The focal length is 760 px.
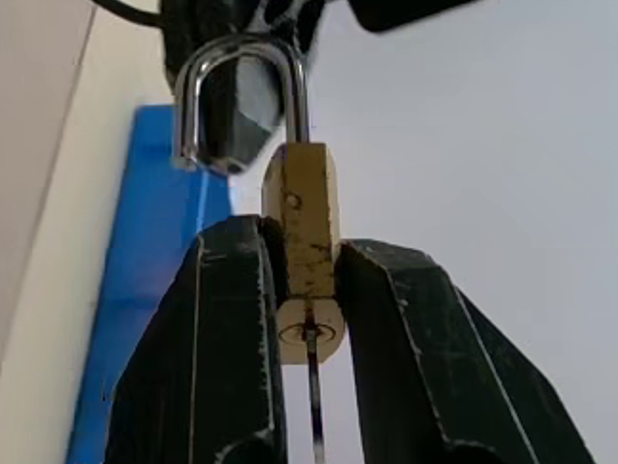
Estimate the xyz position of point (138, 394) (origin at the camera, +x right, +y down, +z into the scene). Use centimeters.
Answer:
(-1.5, 1.4, 6.7)

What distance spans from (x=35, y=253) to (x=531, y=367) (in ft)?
1.125

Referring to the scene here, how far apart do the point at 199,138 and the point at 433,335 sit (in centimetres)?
5.9

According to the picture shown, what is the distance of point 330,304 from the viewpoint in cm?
9.8

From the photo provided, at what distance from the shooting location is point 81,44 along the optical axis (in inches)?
17.02

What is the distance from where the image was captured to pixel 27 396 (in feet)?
1.226

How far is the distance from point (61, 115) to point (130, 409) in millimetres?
373

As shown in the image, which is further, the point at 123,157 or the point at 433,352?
the point at 123,157

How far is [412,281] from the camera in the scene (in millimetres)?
83

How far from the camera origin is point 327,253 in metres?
0.101

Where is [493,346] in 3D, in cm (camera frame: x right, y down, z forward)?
(1.8, 1.1, 7.4)

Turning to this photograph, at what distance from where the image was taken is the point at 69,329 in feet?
1.440

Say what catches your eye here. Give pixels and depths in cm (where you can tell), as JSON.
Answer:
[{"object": "brass padlock", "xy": [306, 207], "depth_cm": 10.4}, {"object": "key", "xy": [317, 421]}]

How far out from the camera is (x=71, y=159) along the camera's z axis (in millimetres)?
424

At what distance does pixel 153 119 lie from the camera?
1.806ft
